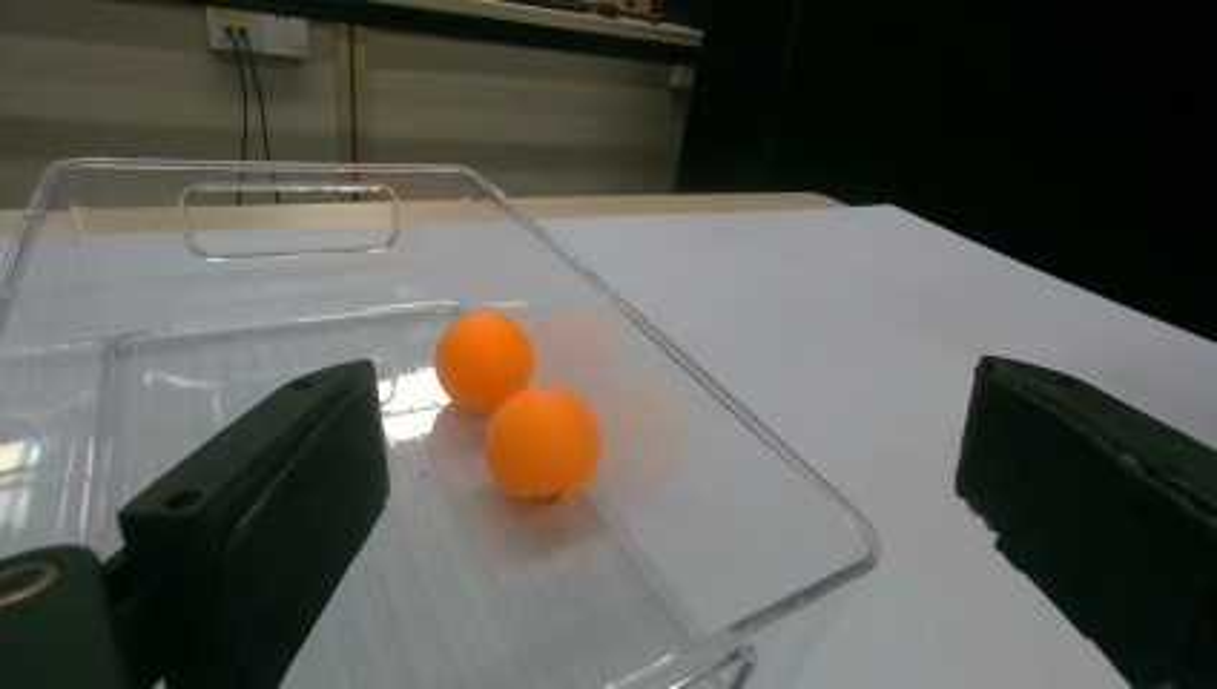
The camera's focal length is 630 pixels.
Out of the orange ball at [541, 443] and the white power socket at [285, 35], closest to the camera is the orange ball.
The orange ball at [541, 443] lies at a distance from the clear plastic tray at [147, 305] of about 0.21 meters.
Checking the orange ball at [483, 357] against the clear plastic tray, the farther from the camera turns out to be the clear plastic tray.
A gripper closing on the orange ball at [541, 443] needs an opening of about 0.04 meters.
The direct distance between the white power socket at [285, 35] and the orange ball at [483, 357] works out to 1.28 meters.
